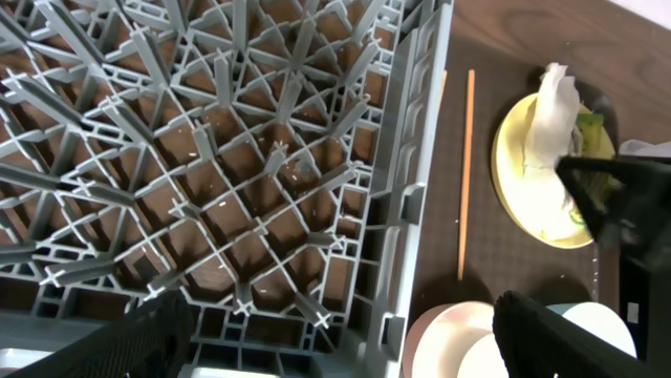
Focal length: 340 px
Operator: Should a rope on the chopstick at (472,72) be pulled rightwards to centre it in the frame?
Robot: no
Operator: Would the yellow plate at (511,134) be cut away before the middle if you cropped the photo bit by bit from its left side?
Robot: no
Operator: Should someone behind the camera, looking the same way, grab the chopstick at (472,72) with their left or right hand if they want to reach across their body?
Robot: left
